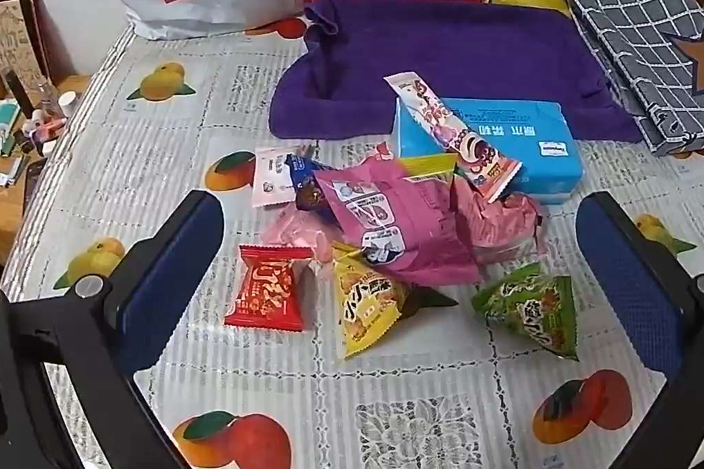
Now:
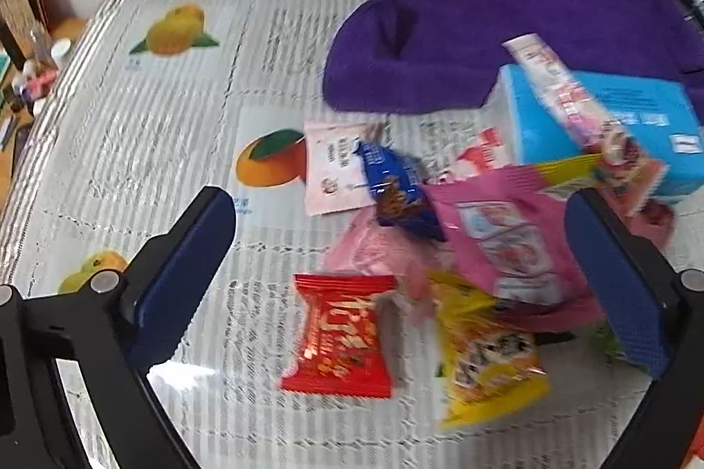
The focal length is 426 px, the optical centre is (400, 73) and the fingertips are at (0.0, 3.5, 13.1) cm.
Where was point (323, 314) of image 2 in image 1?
[255, 269]
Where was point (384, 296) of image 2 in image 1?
[303, 262]
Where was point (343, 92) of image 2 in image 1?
[282, 124]
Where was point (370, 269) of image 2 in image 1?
[293, 242]
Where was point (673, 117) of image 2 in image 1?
[543, 128]
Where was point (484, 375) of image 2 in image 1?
[360, 308]
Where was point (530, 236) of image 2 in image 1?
[380, 200]
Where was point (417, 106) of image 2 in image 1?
[339, 132]
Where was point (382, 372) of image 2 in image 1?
[295, 312]
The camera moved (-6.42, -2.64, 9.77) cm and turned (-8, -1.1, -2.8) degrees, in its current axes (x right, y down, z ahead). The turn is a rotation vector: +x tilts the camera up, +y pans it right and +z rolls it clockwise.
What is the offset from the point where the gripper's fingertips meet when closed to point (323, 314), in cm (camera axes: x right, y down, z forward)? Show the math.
In image 1: (255, 269)
Lens distortion: noticeable, but triangulation still works here
With the camera's turn undone = (255, 269) rotated by (8, 1.1, 2.8) degrees = (264, 193)
Shift in y = 193 - 314 = -121 px
Pixels from centre = 193 - 73 = 120 px
Depth = (focal length * move down - pixels from centre * move ahead) / shift = (426 * (-2.64) - 120 * 9.77) / (-121) = (-1124.64 - 1172.4) / (-121) = -2297.04 / (-121) = 19.0 cm
Right of the camera: about -3.9 cm
Down from the camera: about 12.3 cm
From the fingertips = (right, down, depth) - fingertips = (-3.9, 12.3, 19.0) - (0.0, 3.5, 13.1) = (-3.9, 8.8, 5.9) cm
Would the fingertips close on that exact spot? no
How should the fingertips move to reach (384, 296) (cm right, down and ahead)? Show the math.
In image 1: (303, 262)
Lens distortion: noticeable, but triangulation still works here
With the camera's turn undone = (303, 262) rotated by (8, 1.1, 2.8) degrees = (309, 190)
Shift in y = 190 - 296 = -106 px
Pixels from centre = 190 - 73 = 117 px
Depth = (focal length * move down - pixels from centre * move ahead) / shift = (426 * (-2.64) - 117 * 9.77) / (-106) = (-1124.64 - 1143.09) / (-106) = -2267.73 / (-106) = 21.4 cm
Right of the camera: about -0.9 cm
Down from the camera: about 12.4 cm
From the fingertips = (right, down, depth) - fingertips = (-0.9, 12.4, 21.4) - (0.0, 3.5, 13.1) = (-0.9, 8.9, 8.3) cm
Would the fingertips close on that exact spot? no
